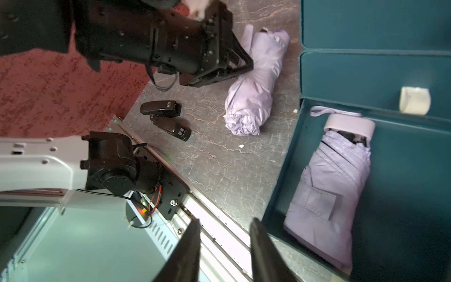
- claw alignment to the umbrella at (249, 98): right by 40 millimeters, up by 30 millimeters
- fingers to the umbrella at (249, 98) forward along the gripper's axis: 184 millimeters
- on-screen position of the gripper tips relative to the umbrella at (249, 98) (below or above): below
